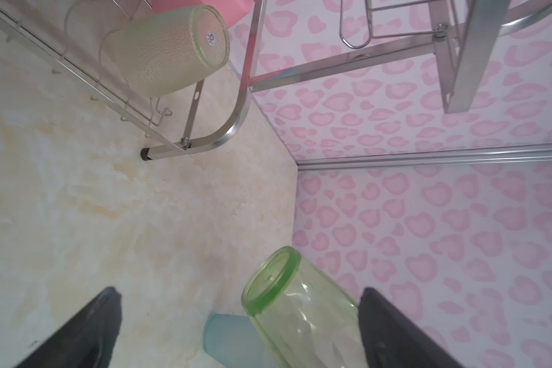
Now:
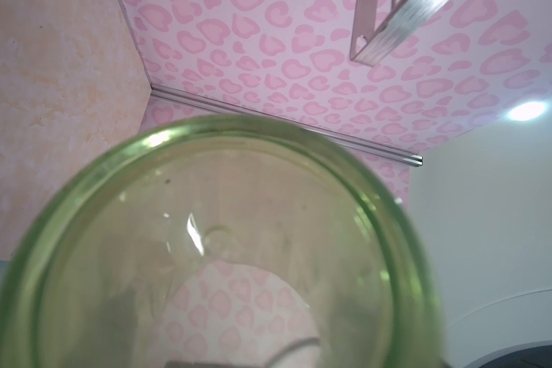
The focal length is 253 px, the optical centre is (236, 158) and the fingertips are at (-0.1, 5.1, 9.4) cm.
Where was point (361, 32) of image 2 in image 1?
[447, 90]
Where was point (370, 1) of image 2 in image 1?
[446, 65]
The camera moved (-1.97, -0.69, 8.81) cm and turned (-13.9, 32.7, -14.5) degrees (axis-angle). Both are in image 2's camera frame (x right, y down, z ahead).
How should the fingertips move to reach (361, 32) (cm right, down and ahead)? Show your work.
In image 1: (447, 90)
Lens distortion: small
Without the rotation = (447, 90) rotated by (13.9, -32.7, 14.5) degrees = (289, 75)
Shift in x = 289 − 361 = -72 px
Pixels from centre = 289 − 236 = 53 px
Depth = (focal length × move right − pixels from centre × move ahead) / shift = (253 × (-1.97) − 53 × 8.81) / (-72) = (-498.41 − 466.93) / (-72) = -965.34 / (-72) = 13.4 cm
Right of the camera ≈ 6.6 cm
Down from the camera ≈ -6.3 cm
From the fingertips = (right, down, depth) − fingertips = (6.6, -6.3, 13.4) − (-0.1, 5.1, 9.4) = (6.7, -11.4, 4.0) cm
Is that point where the fingertips would close? no
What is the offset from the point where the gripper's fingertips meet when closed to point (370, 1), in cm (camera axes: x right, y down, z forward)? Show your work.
In image 1: (446, 65)
Lens distortion: small
Without the rotation = (446, 65) rotated by (13.9, -32.7, 14.5) degrees = (295, 54)
Shift in x = 295 − 370 = -75 px
Pixels from centre = 295 − 236 = 59 px
Depth = (focal length × move right − pixels from centre × move ahead) / shift = (253 × (-1.97) − 59 × 8.81) / (-75) = (-498.41 − 519.79) / (-75) = -1018.2 / (-75) = 13.6 cm
Right of the camera ≈ 7.2 cm
Down from the camera ≈ -7.9 cm
From the fingertips = (right, down, depth) − fingertips = (7.2, -7.9, 13.6) − (-0.1, 5.1, 9.4) = (7.3, -13.0, 4.2) cm
Is that point where the fingertips would close? no
